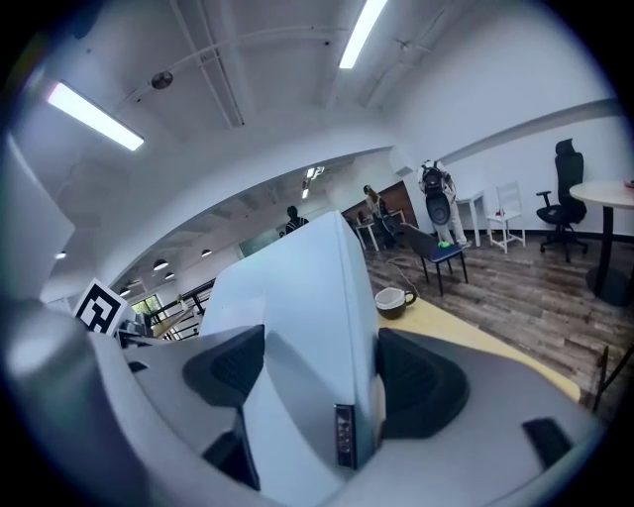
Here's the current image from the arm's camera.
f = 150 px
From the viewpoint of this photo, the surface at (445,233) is 2.1 m away.
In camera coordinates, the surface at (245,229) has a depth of 5.9 m.
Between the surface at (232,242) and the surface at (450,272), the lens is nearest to the surface at (450,272).
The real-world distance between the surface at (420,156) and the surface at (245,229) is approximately 6.4 m.
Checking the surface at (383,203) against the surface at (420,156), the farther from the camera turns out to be the surface at (383,203).
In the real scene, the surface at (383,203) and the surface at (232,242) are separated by 5.9 m, point to point.
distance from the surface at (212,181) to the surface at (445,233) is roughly 4.2 m
